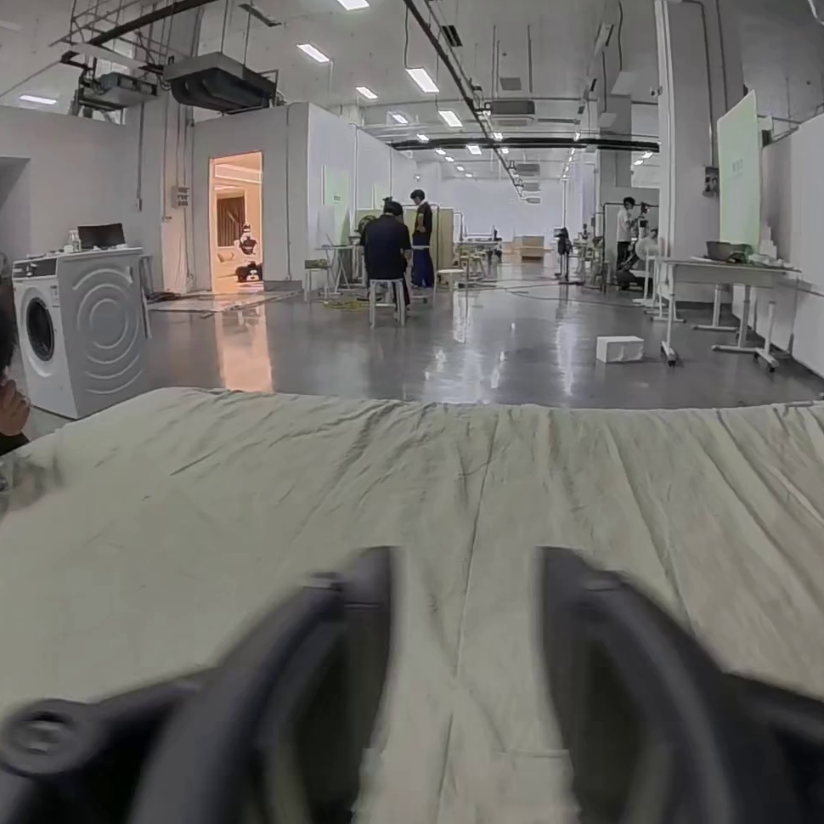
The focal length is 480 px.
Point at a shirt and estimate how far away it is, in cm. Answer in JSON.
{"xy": [384, 239], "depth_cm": 428.6}
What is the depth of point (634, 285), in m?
6.900
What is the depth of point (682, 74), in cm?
505.9
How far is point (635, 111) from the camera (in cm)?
689.0
